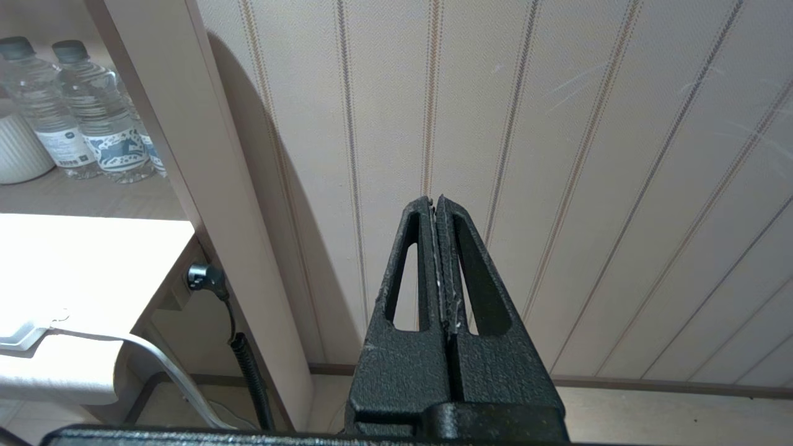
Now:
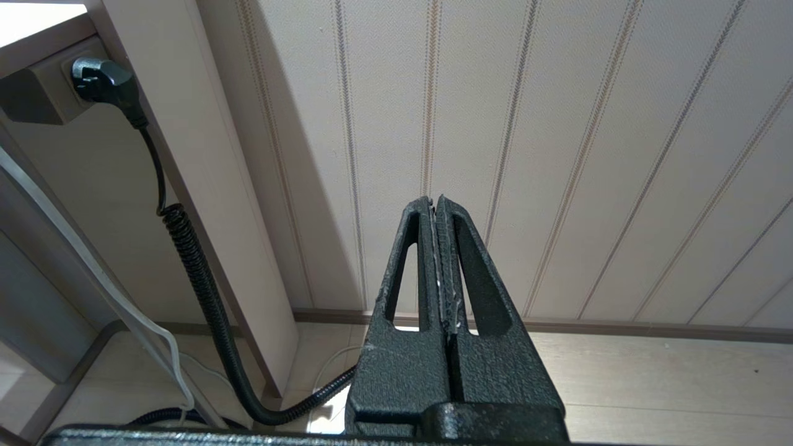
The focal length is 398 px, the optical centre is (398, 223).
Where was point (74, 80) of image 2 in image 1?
[189, 282]
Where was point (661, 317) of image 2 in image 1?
[616, 377]
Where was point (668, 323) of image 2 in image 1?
[622, 381]
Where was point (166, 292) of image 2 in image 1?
[204, 353]
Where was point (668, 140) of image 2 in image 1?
[609, 263]
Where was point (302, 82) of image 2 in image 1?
[326, 216]
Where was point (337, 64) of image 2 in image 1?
[354, 206]
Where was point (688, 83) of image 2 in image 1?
[620, 230]
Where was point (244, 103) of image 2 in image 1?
[279, 228]
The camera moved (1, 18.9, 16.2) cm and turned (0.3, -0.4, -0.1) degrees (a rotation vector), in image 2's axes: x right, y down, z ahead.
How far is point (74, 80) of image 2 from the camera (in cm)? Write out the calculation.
Same point in image 1: (189, 282)
Lens distortion: small
With the camera's turn undone = (189, 282) rotated by (-0.3, 0.4, 0.1) degrees = (192, 284)
Shift in y = 284 - 80 = 204 px
Pixels from centre = 284 - 223 = 61 px
Depth = (focal length * move down - pixels from centre * move ahead) / shift = (398 * 18.9 - 61 * 16.2) / 204 = (7522.2 - 988.2) / 204 = 6534 / 204 = 32.0 cm
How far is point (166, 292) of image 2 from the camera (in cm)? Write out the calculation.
Same point in image 1: (204, 353)
Lens distortion: small
With the camera's turn undone = (204, 353) rotated by (-0.3, 0.4, 0.1) degrees = (207, 355)
Shift in y = 355 - 292 = 63 px
Pixels from centre = 355 - 223 = 132 px
Depth = (focal length * move down - pixels from centre * move ahead) / shift = (398 * 18.9 - 132 * 16.2) / 63 = (7522.2 - 2138.4) / 63 = 5383.8 / 63 = 85.5 cm
